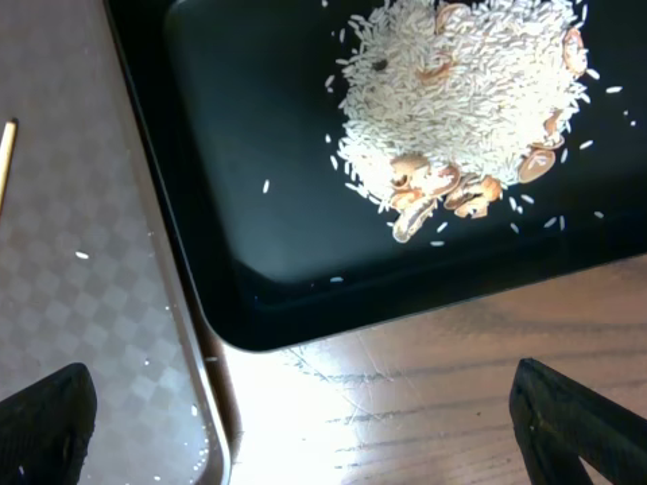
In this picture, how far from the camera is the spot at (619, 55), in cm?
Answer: 21.9 centimeters
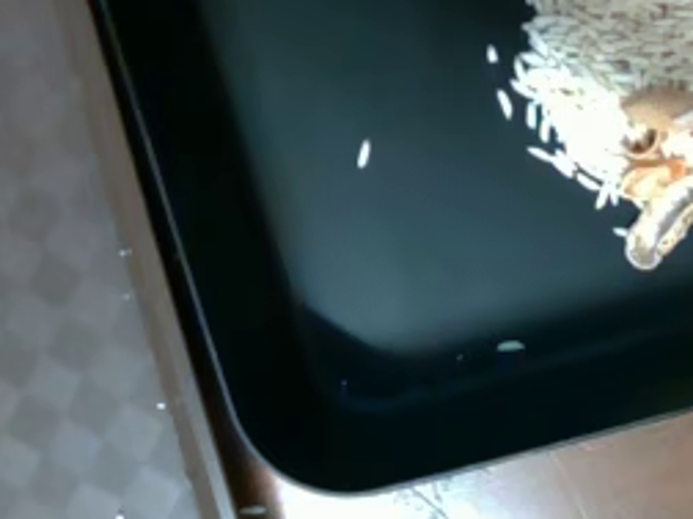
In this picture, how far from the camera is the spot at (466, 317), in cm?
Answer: 22.6 centimeters
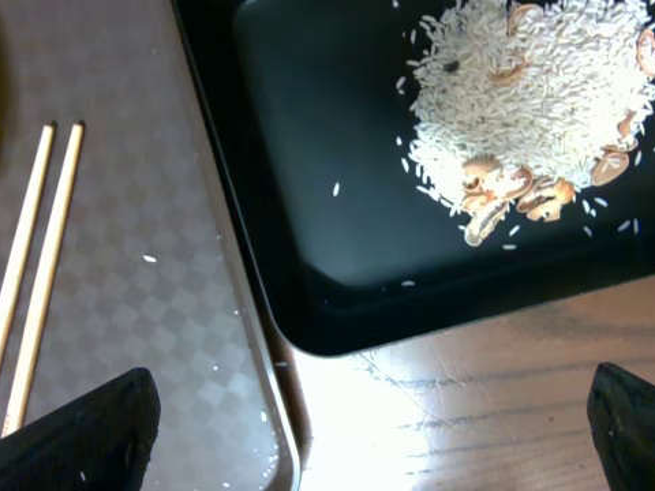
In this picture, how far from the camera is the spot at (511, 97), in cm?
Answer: 20.6 centimeters
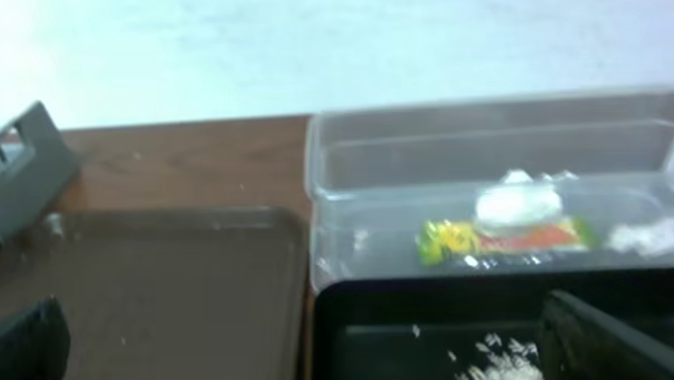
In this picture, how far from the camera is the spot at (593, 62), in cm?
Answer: 61.8 centimeters
